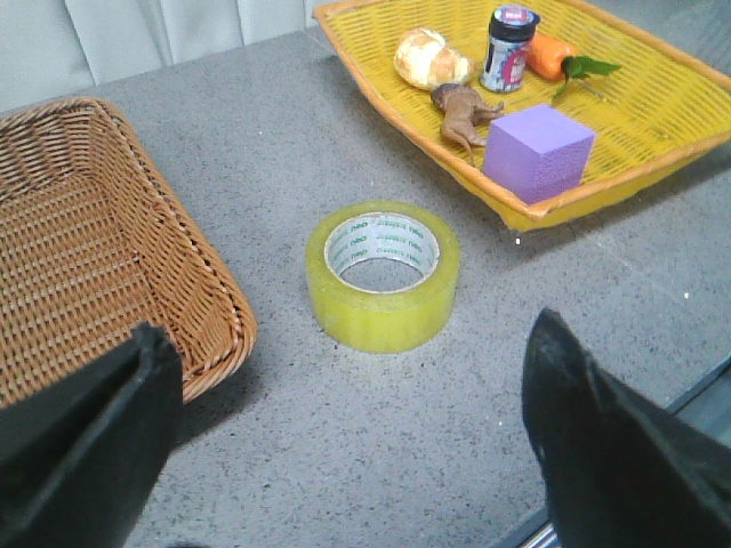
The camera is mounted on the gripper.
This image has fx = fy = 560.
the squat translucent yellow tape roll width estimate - 10 centimetres
